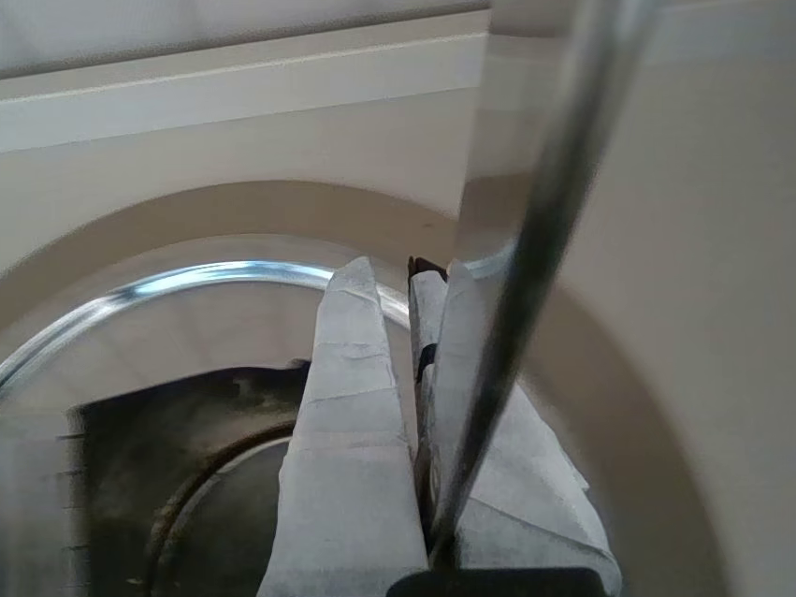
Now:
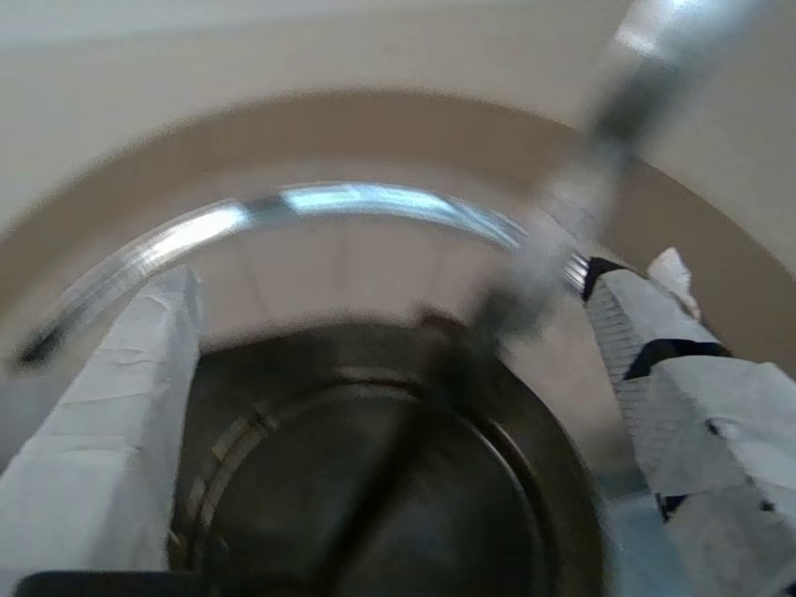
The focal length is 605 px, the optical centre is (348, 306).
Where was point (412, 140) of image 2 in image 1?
[307, 220]
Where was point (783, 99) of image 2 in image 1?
[616, 176]
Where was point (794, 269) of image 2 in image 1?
[622, 317]
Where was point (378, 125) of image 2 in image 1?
[280, 208]
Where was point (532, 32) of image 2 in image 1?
[411, 126]
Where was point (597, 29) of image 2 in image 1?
[465, 122]
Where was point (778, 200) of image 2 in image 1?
[611, 260]
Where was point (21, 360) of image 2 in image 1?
out of view
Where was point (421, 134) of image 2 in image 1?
[315, 214]
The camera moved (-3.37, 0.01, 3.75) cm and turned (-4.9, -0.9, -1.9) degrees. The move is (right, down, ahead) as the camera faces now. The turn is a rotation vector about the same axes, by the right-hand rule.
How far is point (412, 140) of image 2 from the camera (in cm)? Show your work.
In image 1: (307, 220)
Lens distortion: small
With the camera's turn undone = (307, 220) rotated by (4.9, 0.9, 1.9) degrees = (320, 165)
Parallax in x = 320 - 412 = -92 px
Pixels from centre = 320 - 348 = -28 px
Depth = (focal length * move right - pixels from centre * move ahead) / parallax = (605 * (-3.37) - (-28) * 3.75) / (-92) = (-2038.85 - (-105)) / (-92) = -1933.85 / (-92) = 21.0 cm
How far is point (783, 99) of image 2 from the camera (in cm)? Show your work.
In image 1: (616, 176)
Lens distortion: small
With the camera's turn undone = (616, 176) rotated by (4.9, 0.9, 1.9) degrees = (639, 129)
Parallax in x = 639 - 783 = -144 px
Pixels from centre = 639 - 348 = 291 px
Depth = (focal length * move right - pixels from centre * move ahead) / parallax = (605 * (-3.37) - 291 * 3.75) / (-144) = (-2038.85 - 1091.25) / (-144) = -3130.1 / (-144) = 21.7 cm
